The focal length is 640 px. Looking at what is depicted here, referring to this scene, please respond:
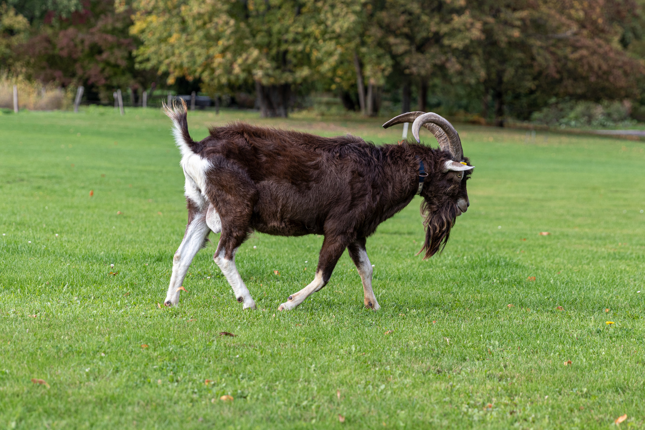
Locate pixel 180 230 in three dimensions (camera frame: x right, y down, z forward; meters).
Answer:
(-2.33, 0.26, 10.52)

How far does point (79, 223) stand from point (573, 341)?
7.81m

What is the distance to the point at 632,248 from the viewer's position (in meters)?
11.3

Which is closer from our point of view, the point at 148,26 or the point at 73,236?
the point at 73,236

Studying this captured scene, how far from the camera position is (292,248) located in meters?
9.84

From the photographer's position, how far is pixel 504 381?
486 centimetres

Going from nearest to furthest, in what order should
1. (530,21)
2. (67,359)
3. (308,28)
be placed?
1. (67,359)
2. (308,28)
3. (530,21)

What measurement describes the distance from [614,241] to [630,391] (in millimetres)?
7974

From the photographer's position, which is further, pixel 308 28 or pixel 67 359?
pixel 308 28

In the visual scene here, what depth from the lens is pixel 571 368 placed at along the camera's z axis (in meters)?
5.21

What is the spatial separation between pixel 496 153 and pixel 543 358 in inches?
1095

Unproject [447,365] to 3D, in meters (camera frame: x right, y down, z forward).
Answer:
(1.01, 1.21, 5.14)

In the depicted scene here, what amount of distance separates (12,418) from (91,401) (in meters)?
0.47

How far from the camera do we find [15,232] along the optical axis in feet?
29.9

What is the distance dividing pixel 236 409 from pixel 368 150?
11.5 ft

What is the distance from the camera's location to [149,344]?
513cm

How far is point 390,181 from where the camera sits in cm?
681

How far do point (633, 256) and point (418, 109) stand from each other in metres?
37.2

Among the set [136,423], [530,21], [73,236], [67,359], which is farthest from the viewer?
[530,21]

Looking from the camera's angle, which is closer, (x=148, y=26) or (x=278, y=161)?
(x=278, y=161)

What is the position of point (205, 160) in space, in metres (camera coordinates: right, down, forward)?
(-1.16, -0.54, 6.33)

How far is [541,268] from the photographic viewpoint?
9297 millimetres

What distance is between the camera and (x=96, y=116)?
37.9m
